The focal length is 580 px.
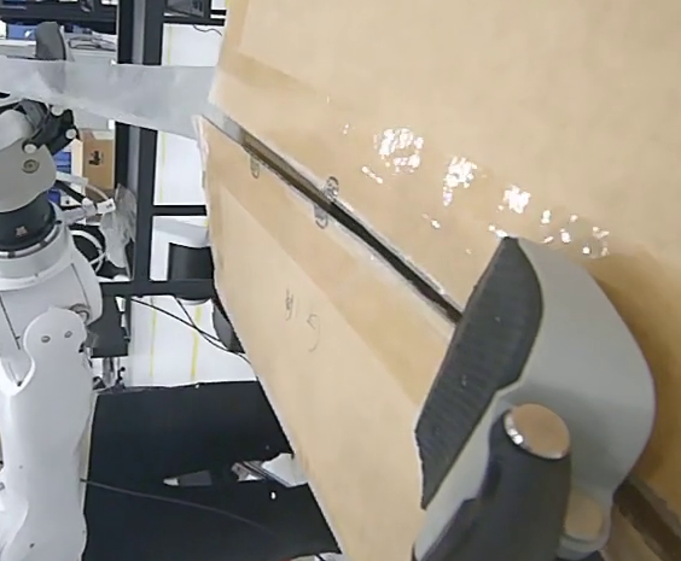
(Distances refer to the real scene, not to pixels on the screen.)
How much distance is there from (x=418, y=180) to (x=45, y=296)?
381 mm

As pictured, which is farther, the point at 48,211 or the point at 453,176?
the point at 48,211

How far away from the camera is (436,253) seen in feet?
0.463

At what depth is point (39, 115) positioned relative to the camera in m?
0.351

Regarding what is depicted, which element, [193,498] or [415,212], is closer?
[415,212]

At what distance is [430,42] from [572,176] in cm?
5.3

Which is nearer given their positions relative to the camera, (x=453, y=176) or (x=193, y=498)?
(x=453, y=176)

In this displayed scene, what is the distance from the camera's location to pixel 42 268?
41.7 centimetres

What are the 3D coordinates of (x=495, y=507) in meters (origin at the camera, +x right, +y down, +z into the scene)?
(0.018, 0.027, 0.075)

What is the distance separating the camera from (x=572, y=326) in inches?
3.47

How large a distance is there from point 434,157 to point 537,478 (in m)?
0.081

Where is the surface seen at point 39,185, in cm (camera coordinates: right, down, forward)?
(-20.9, -6.1, 37.5)

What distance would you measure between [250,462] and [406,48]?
101.6cm

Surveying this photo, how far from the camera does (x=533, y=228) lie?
0.115 meters

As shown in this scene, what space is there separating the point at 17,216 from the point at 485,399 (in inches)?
15.29

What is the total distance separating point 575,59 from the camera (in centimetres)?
10.3

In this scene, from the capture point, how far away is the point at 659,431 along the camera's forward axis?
0.096 metres

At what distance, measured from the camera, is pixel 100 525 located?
2.818 feet

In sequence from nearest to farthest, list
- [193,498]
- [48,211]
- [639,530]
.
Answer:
[639,530]
[48,211]
[193,498]

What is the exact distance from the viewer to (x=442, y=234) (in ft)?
0.457

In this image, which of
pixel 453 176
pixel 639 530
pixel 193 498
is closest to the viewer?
pixel 639 530

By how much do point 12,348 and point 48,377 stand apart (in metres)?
0.039

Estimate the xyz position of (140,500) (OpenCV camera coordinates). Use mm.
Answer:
(-305, 344, 894)
